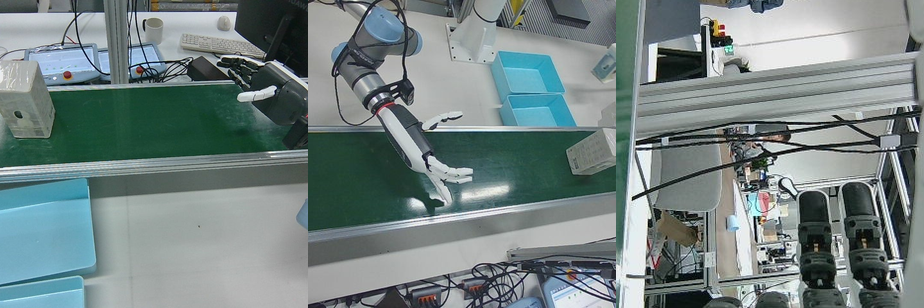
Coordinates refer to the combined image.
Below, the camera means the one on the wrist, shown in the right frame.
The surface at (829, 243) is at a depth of 0.22 m.
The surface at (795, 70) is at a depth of 0.56 m.
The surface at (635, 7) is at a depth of 0.41 m.
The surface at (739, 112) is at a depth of 0.54 m.
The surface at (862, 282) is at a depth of 0.20 m.
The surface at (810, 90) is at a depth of 0.55 m.
